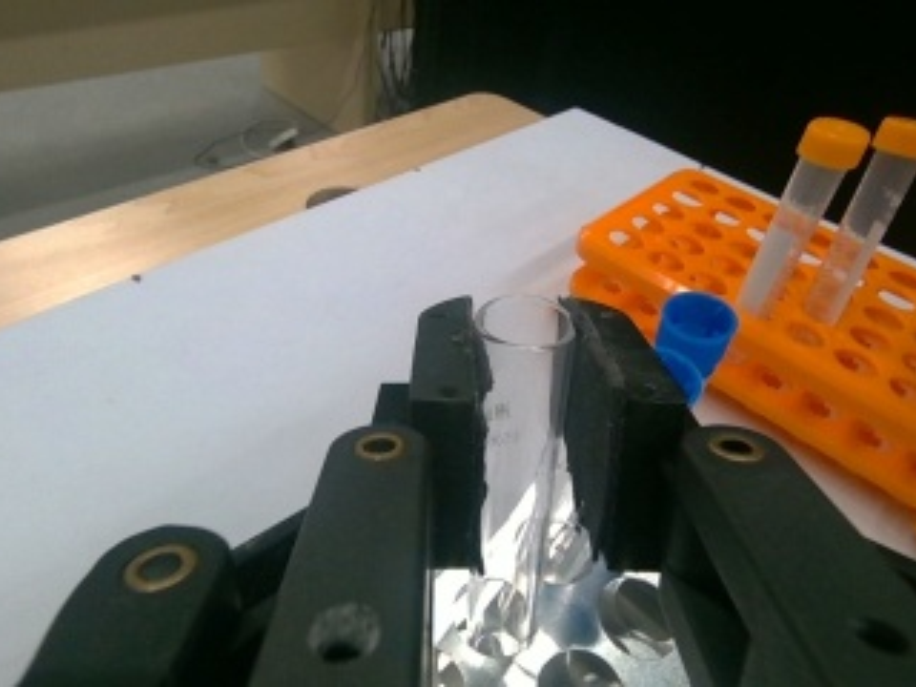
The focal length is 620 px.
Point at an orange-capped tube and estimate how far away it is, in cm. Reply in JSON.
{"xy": [831, 147], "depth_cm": 21.9}
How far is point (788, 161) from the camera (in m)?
1.02
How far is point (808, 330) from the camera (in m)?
0.27
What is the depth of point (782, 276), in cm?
25.5
